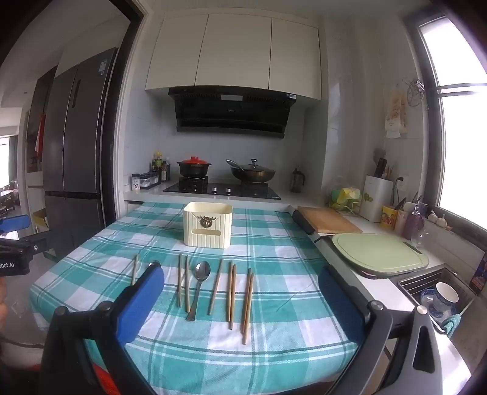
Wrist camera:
width (the red-lidded pot seen at <195, 167>) (centimetres): 20.5
the grey fridge seen at <82, 192> distance to camera (centimetres): 96.0
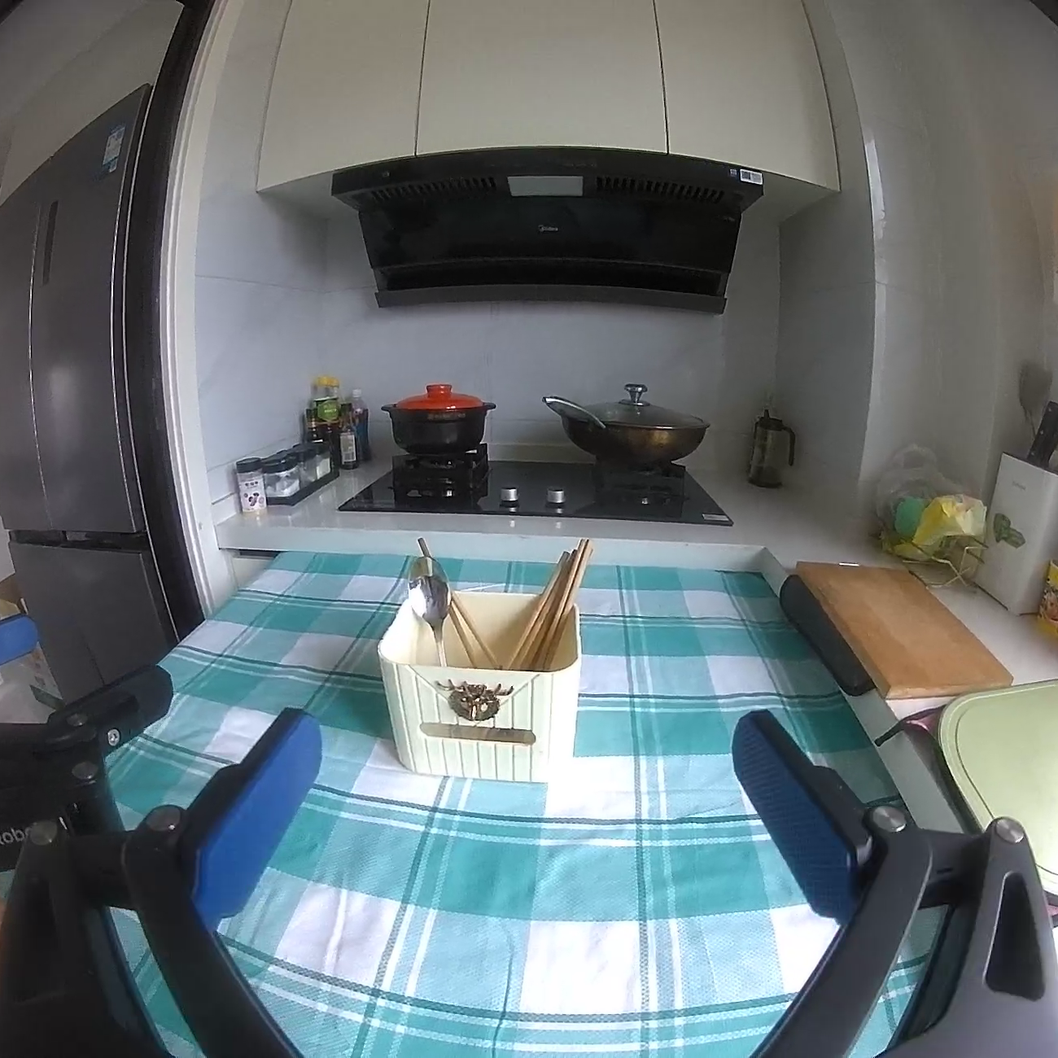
the wooden cutting board seen at <910, 644> distance to camera (centimetres): 44.9
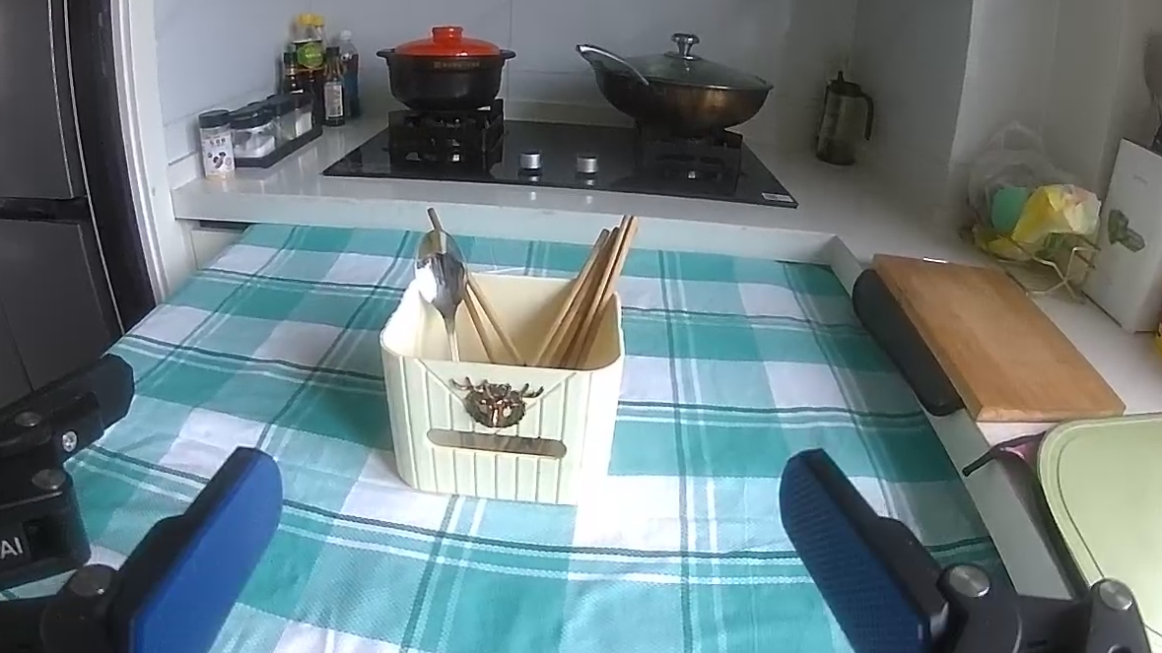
the red-lidded pot seen at <442, 72> distance to camera (centimetres): 99.2
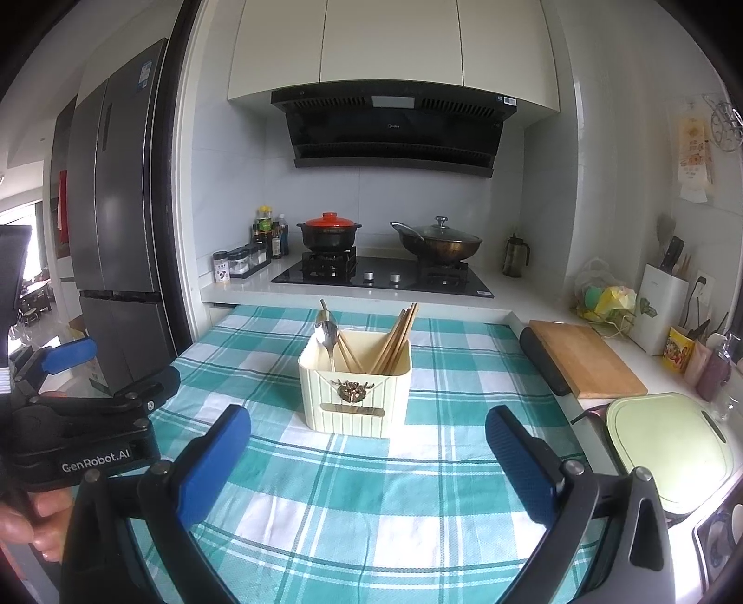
the red-lidded pot seen at <329, 233> distance to camera (centimetres): 100.2
